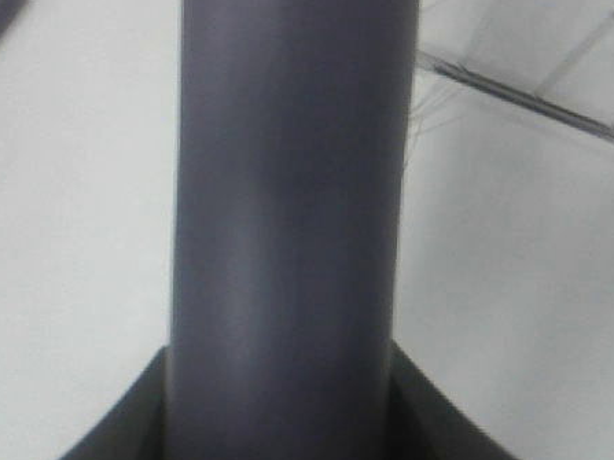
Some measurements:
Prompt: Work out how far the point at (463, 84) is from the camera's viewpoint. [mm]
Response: 330 mm

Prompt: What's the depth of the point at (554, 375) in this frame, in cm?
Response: 32.2 cm

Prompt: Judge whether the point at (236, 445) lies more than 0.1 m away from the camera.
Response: no

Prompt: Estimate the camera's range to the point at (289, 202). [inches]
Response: 3.2 in

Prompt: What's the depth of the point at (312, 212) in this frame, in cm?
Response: 8.2 cm

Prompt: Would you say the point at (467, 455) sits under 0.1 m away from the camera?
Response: yes

